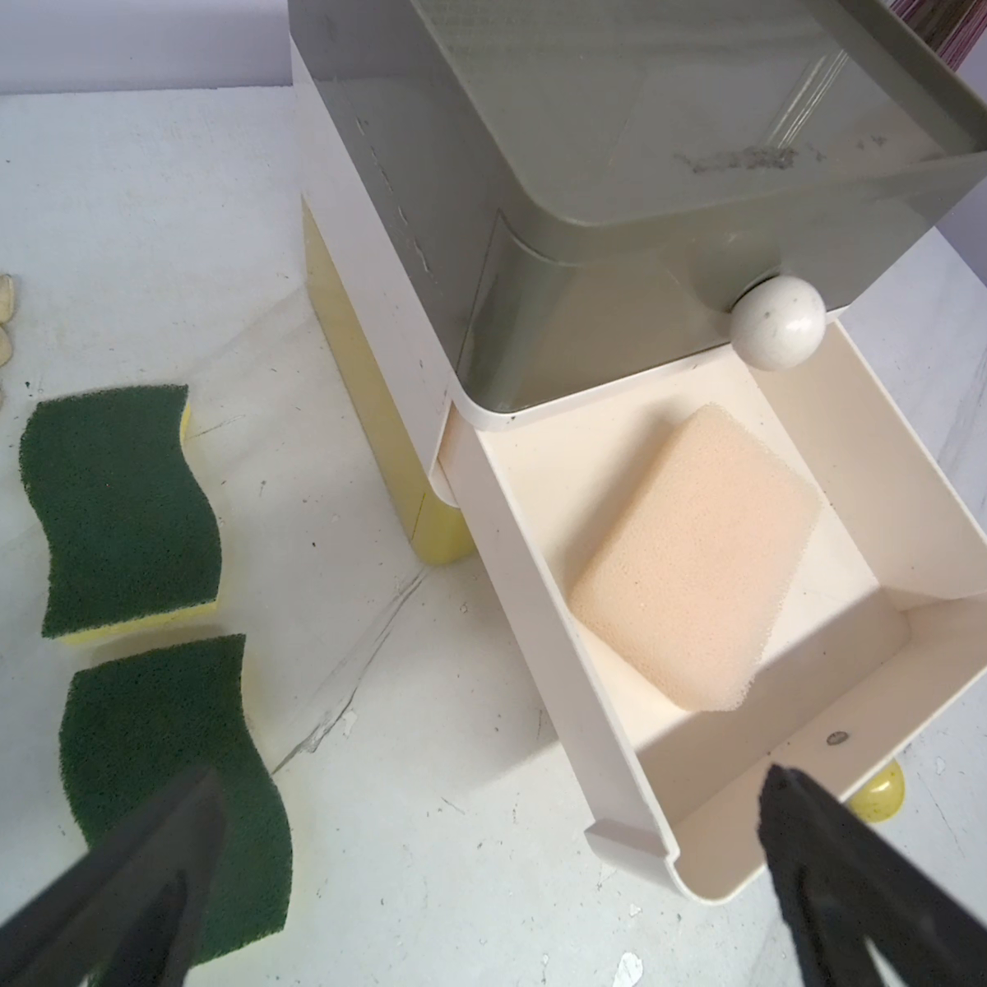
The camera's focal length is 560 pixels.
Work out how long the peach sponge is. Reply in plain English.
close to 115 mm
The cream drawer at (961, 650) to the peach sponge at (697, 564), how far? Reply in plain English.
The distance is about 121 mm.
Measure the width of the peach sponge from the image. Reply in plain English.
76 mm
